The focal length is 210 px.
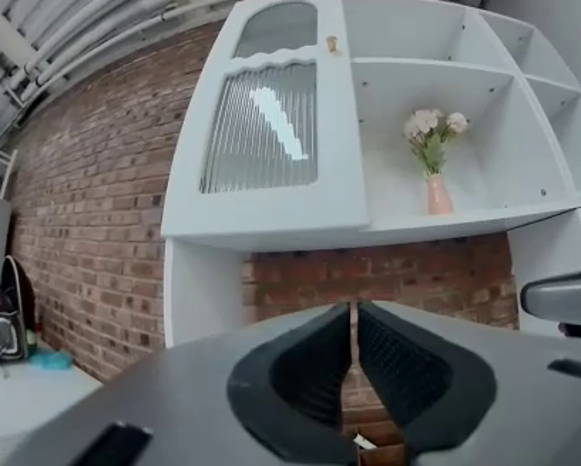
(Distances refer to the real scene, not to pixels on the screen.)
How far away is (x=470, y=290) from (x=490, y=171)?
33.5cm

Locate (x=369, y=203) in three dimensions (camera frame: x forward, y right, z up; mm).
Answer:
(500, 192, 72)

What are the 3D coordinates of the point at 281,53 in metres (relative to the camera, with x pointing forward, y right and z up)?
(0.326, -0.036, 0.329)

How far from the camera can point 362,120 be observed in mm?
476

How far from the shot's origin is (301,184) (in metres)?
0.278

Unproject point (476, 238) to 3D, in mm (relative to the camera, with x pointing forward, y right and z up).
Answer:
(466, 515, -36)

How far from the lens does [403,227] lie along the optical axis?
0.818 feet

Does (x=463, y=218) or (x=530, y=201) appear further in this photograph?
(x=530, y=201)

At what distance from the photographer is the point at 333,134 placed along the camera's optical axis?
269mm

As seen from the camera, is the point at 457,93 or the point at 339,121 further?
the point at 457,93

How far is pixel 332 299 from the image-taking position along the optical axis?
548 millimetres

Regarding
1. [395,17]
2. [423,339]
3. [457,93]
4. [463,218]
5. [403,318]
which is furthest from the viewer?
[395,17]

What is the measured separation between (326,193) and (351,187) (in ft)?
0.102

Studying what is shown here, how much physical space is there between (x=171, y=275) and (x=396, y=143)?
584 mm

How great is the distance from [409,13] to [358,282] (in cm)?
79.3

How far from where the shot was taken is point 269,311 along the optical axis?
584mm

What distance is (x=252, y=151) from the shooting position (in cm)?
31.0

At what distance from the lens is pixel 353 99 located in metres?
0.271

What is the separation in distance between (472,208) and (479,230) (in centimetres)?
13.7

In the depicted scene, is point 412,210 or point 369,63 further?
point 412,210

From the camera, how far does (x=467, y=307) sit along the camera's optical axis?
0.452 m

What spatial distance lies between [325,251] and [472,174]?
465 mm

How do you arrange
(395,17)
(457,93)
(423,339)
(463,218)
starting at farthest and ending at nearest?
1. (395,17)
2. (457,93)
3. (463,218)
4. (423,339)
